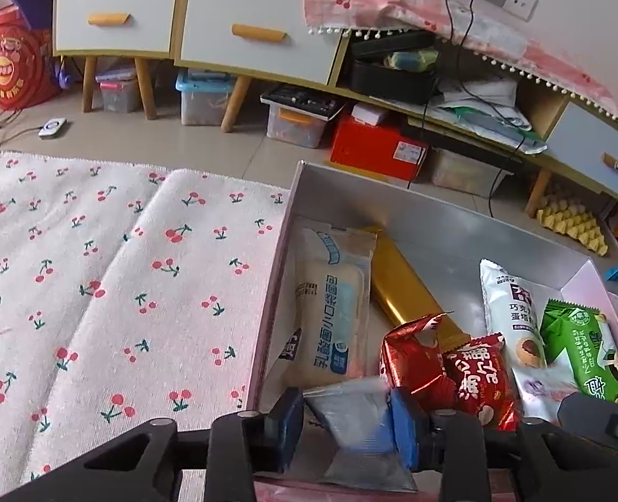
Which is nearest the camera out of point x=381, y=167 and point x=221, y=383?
Closer: point x=221, y=383
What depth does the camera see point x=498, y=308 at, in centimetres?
Roughly 23.3 cm.
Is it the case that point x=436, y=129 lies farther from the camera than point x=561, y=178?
no
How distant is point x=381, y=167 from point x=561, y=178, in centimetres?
That's roughly 67.6 cm.
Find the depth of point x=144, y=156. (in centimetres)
Looks like 88.3 cm.
